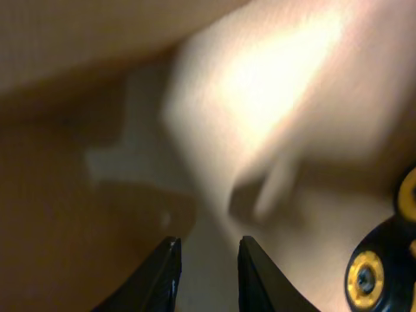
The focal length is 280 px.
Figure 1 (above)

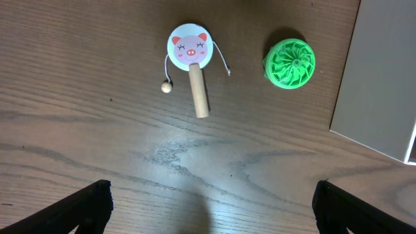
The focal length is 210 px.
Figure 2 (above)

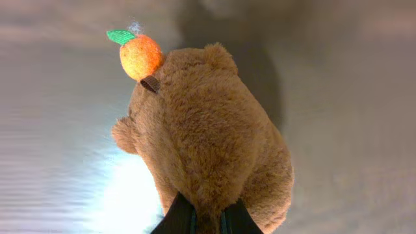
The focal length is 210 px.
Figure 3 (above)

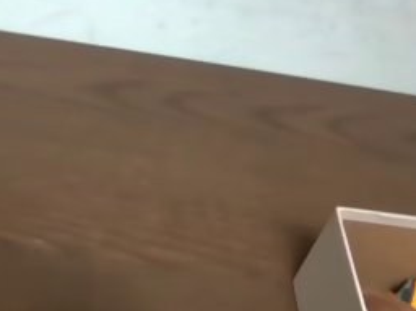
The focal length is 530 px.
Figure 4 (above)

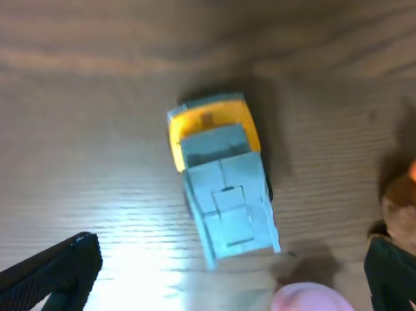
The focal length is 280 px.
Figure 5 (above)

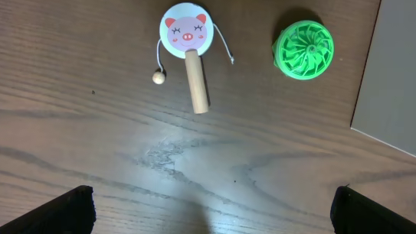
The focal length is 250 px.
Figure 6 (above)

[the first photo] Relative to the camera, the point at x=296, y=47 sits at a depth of 105 millimeters.
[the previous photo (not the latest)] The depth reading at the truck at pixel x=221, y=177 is 153 millimeters.
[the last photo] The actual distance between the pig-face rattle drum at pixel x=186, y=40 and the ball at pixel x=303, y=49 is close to 105 millimeters.
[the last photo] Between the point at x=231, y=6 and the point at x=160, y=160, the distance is 170 millimeters.
